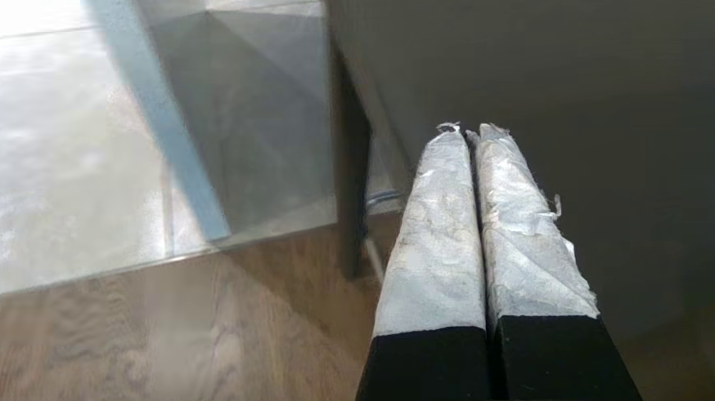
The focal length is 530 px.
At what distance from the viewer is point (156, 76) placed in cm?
61.3

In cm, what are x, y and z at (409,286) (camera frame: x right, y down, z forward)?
(0.9, 1.4, 9.0)

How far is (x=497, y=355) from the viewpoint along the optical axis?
79 millimetres

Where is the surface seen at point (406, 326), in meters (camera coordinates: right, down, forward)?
(0.008, 0.019, 0.083)

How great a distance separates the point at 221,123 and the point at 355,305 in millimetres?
461

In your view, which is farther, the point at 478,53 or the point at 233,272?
the point at 233,272

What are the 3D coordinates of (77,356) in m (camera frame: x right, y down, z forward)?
(-0.405, 0.227, 0.836)

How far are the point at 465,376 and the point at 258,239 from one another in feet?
2.889

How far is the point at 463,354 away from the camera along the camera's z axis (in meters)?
0.078

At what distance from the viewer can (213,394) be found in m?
0.807

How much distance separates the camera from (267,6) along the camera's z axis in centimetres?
126.4

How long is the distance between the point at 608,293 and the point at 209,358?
2.287ft

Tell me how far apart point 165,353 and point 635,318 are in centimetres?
74.0

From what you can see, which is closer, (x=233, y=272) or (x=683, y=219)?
(x=683, y=219)

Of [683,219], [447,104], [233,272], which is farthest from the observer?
[233,272]

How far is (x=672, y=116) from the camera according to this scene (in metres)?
0.311

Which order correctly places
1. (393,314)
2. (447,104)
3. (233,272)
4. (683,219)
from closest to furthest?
(393,314), (683,219), (447,104), (233,272)

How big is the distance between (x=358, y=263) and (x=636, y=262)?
634mm

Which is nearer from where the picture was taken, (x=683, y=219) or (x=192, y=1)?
(x=683, y=219)

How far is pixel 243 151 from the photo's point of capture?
1.037m

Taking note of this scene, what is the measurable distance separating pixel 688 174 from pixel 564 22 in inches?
5.48

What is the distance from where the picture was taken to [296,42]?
119.7 cm

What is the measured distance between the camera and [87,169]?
1010 mm
